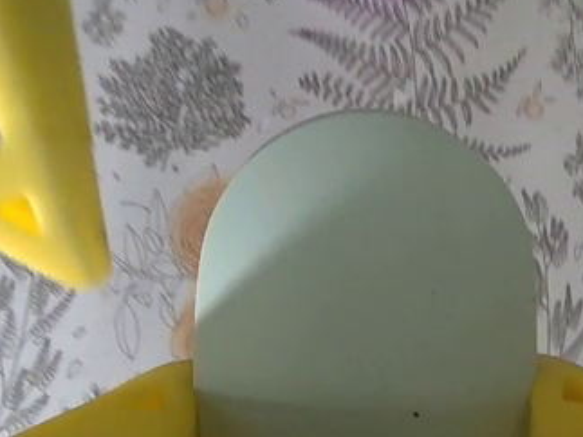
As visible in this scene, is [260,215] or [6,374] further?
[6,374]

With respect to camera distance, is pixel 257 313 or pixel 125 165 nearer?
pixel 257 313

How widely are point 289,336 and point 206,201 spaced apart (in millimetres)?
211

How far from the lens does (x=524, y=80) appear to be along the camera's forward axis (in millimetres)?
293

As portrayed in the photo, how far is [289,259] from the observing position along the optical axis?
8.1 cm

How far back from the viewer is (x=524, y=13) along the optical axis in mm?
297

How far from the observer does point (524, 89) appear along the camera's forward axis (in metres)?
0.292

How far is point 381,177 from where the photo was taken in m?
0.080

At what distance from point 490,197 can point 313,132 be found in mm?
22

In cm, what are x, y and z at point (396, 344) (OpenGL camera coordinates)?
(1.2, -1.4, -8.1)

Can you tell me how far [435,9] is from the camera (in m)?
0.299

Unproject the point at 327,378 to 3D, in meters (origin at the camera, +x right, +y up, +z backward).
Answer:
(0.004, -0.018, -0.081)

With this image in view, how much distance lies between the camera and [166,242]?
28.7 cm

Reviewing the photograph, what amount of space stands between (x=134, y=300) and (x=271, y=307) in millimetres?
211

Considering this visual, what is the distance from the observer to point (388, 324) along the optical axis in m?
0.081

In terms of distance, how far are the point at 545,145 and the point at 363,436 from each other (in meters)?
0.236

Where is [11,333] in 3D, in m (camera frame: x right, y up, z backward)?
(-0.106, -0.043, -0.283)

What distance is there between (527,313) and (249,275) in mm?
32

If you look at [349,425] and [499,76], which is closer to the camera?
[349,425]

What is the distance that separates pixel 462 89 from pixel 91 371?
0.186 m

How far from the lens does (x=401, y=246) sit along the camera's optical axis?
3.17 inches
